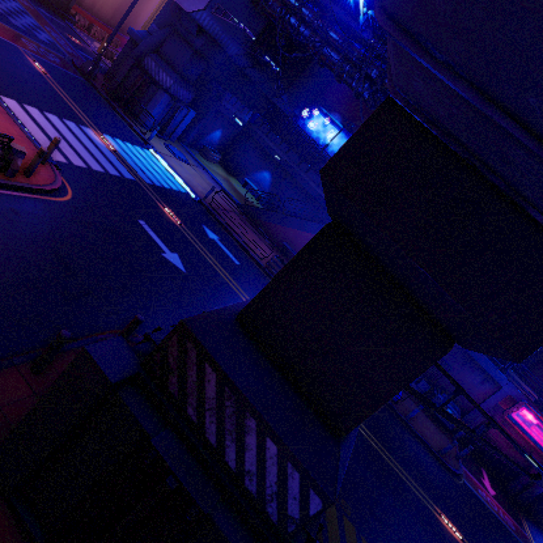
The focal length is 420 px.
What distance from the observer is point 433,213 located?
4.52 meters

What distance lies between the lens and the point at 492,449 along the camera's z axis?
571 centimetres

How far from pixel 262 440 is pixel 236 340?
4.27 feet

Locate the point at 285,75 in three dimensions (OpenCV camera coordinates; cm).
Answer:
(118, -1689, 3600)

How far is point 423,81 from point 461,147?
979mm

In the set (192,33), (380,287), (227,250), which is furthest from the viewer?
(192,33)

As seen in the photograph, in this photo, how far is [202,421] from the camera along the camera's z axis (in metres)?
5.55

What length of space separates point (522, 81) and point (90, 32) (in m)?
48.2

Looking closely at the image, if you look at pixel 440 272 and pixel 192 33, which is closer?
pixel 440 272

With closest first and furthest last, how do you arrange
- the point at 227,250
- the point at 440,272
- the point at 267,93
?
the point at 440,272 → the point at 227,250 → the point at 267,93

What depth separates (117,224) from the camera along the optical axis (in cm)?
1513

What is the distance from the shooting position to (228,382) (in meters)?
5.40

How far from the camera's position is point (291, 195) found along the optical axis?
3612 centimetres

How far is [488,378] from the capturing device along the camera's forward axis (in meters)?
26.3

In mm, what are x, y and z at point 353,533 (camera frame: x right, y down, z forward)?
(2264, 7255, 11713)

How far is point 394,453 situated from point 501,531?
305 inches

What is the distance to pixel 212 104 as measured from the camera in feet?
102

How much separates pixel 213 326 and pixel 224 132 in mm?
32422

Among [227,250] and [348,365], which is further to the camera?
[227,250]

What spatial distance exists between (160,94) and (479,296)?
1055 inches

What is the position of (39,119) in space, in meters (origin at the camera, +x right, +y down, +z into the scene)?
(-9.63, -6.29, 17.06)

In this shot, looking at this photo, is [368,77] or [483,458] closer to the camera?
[368,77]

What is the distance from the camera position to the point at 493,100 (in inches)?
109
